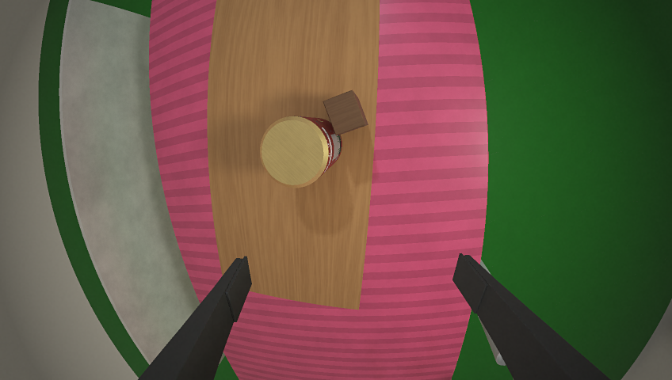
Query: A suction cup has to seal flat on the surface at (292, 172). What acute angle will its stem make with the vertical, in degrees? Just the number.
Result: 0
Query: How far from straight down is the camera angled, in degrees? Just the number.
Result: 17
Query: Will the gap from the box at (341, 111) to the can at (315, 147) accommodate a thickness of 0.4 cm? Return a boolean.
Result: True
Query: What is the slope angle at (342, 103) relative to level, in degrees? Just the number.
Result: 0
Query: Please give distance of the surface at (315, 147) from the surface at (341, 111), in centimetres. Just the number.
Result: 4.8
